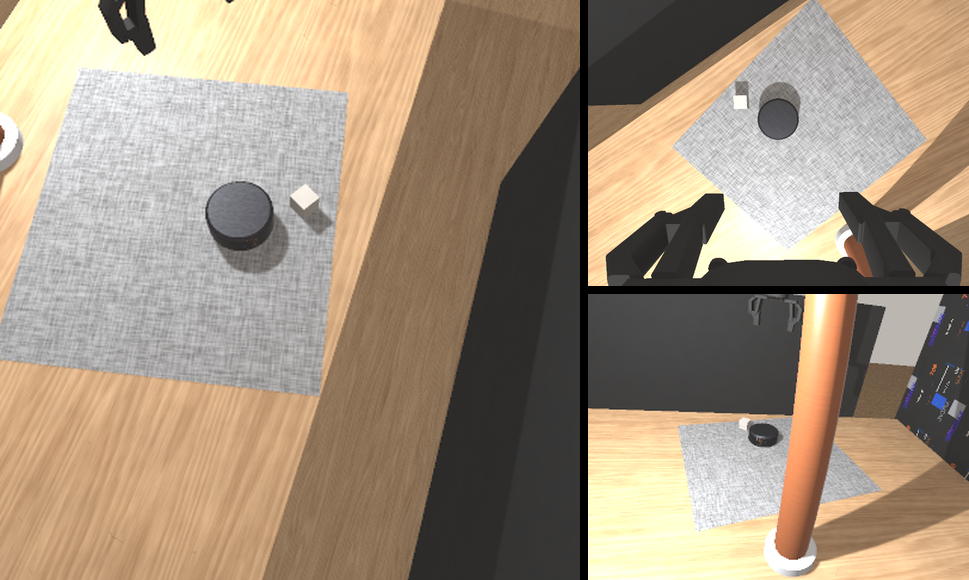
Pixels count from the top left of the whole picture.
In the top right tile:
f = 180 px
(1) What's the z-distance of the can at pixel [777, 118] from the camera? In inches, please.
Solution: 14.7 in
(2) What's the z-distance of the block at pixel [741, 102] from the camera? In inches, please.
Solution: 14.7 in
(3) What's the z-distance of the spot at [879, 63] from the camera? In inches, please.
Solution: 15.1 in
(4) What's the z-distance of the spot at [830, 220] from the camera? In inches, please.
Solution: 18.4 in
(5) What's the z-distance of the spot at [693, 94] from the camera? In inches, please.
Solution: 15.6 in
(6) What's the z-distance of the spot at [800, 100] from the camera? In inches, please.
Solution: 15.7 in
